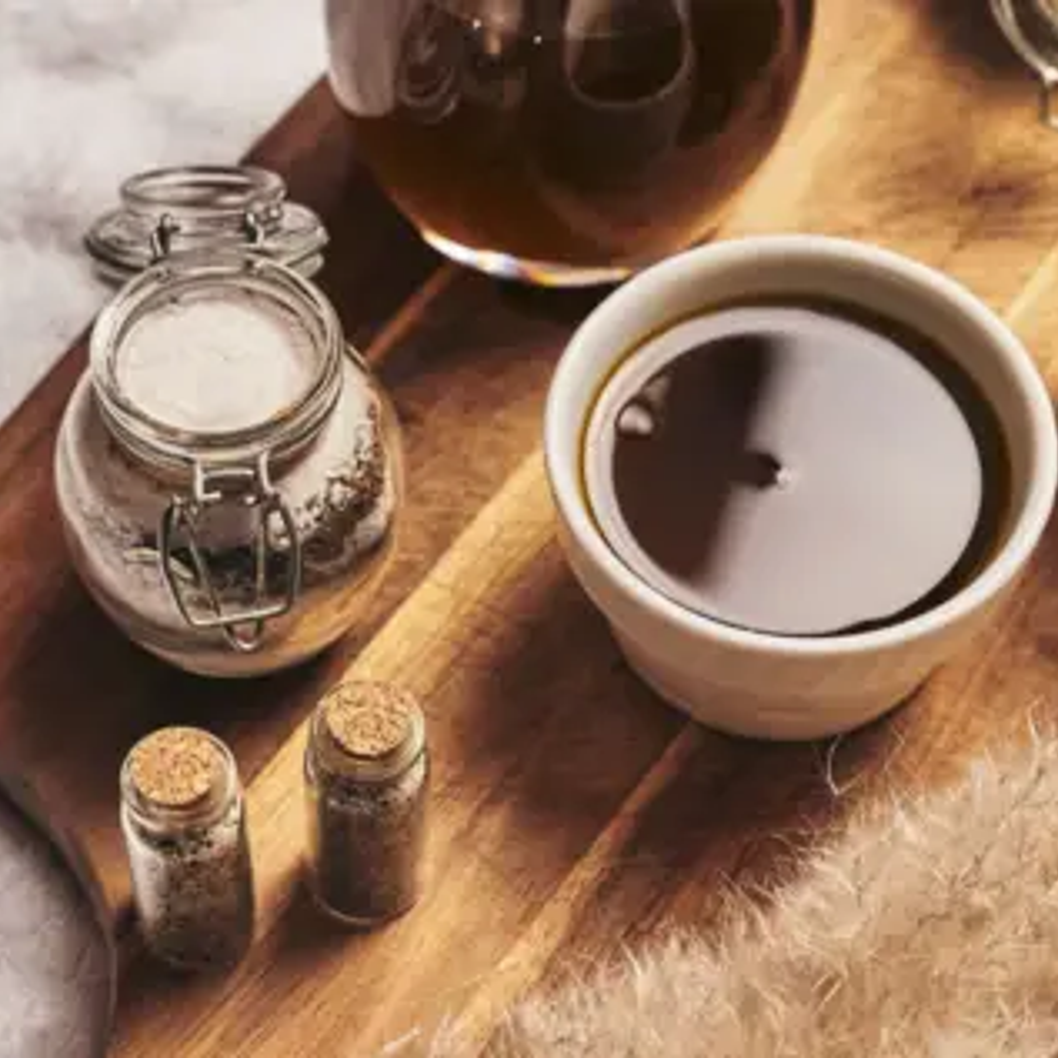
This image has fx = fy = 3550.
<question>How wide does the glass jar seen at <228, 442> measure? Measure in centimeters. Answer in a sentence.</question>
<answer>In reality, the glass jar seen at <228, 442> is 6.2 cm wide.</answer>
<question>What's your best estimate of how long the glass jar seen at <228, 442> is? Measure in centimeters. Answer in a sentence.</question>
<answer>Along its longest axis, the glass jar seen at <228, 442> measures 9.4 cm.</answer>
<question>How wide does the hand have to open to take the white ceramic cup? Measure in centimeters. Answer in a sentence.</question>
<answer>The real width of the white ceramic cup is roughly 9.3 cm.</answer>
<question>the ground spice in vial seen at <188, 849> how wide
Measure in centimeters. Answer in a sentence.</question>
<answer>The physical width of the ground spice in vial seen at <188, 849> comes out to 2.0 cm.</answer>
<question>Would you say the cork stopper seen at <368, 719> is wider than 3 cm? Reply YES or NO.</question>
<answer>NO</answer>
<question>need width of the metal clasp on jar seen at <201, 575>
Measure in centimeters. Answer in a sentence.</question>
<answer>The breadth of the metal clasp on jar seen at <201, 575> is about 2.5 cm.</answer>
